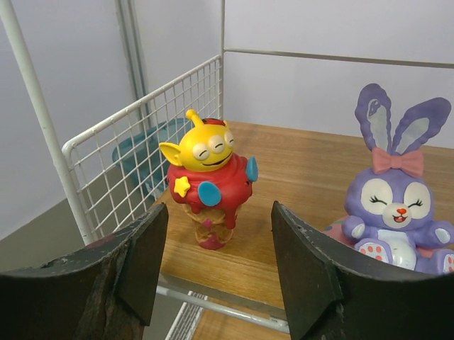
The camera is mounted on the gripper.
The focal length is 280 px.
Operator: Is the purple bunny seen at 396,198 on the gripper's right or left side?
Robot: right
